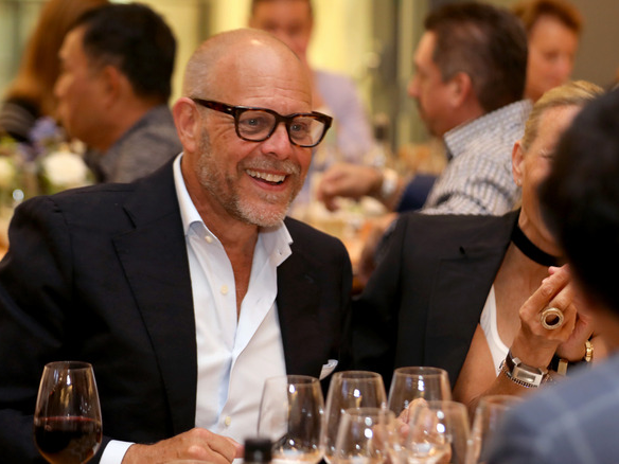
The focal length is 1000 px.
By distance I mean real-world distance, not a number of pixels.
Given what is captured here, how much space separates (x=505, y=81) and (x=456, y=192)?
0.58 m

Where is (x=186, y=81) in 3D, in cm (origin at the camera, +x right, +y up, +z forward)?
(-28, 35, 229)

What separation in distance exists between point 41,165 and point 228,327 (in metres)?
2.32

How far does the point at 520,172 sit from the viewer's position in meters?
2.32

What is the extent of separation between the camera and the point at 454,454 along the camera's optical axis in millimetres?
1445

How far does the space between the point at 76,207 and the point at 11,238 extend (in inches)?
5.8

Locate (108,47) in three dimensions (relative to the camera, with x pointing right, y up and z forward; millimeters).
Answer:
(-760, 700, 3773)

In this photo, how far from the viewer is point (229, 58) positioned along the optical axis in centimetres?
218

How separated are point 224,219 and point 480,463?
94 cm

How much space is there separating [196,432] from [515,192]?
1.48 m

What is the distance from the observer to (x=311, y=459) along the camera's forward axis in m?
1.54

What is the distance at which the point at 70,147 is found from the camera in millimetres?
4630

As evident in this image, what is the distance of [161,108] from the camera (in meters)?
3.79

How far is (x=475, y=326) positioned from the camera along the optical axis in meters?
2.31

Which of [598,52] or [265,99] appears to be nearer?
[265,99]

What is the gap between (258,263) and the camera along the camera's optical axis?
226cm

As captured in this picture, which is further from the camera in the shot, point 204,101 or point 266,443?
point 204,101

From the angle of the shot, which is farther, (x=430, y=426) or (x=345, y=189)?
(x=345, y=189)

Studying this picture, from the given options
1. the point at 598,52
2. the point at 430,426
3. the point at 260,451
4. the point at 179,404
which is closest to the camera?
the point at 260,451

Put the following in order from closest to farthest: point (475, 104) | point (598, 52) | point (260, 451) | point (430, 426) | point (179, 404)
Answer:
point (260, 451)
point (430, 426)
point (179, 404)
point (475, 104)
point (598, 52)

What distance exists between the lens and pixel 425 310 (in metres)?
2.37

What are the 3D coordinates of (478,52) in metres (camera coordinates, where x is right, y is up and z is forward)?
(0.57, 0.60, 3.37)

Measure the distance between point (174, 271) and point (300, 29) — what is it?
3339mm
